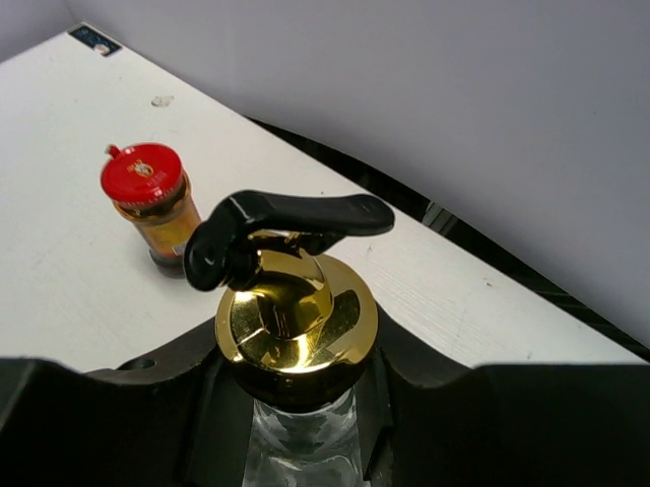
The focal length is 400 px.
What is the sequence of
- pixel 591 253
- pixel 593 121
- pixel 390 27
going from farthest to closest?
1. pixel 591 253
2. pixel 390 27
3. pixel 593 121

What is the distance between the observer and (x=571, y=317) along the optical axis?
410mm

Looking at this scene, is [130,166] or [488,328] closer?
[130,166]

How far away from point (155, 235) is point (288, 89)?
0.886ft

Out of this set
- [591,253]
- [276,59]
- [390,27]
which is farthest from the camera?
[276,59]

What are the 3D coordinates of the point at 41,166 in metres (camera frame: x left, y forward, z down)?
(0.366, 0.506, -0.107)

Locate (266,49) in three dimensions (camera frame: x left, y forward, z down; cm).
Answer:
(7.2, 48.6, -24.7)

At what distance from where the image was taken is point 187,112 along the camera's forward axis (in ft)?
1.846

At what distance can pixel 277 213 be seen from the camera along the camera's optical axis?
7.3 cm

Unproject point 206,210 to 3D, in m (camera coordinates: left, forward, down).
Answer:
(0.141, 0.473, -0.047)

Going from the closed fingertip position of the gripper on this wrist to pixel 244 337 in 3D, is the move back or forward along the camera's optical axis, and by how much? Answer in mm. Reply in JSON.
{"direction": "back", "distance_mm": 57}

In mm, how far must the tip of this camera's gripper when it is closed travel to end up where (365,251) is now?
302

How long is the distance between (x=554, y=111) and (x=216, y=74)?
447 millimetres

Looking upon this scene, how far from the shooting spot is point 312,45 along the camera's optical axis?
0.439 metres

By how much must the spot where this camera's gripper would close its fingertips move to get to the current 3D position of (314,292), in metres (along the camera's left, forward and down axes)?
(-0.004, -0.060, -0.007)

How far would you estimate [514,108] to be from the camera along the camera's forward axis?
34.1 cm

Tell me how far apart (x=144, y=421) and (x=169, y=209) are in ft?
1.028

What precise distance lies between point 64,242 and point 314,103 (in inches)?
13.33

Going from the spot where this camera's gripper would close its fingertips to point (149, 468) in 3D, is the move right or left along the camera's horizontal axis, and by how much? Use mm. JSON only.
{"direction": "left", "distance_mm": 18}

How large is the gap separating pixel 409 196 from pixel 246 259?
461 millimetres

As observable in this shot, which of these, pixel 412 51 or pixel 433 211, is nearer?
pixel 412 51

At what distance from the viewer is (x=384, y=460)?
0.236 ft

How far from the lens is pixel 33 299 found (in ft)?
1.346

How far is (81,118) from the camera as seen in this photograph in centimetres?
55.5

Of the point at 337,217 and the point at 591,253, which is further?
the point at 591,253

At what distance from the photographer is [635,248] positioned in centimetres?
35.2

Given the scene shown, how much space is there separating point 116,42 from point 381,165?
1.637 ft
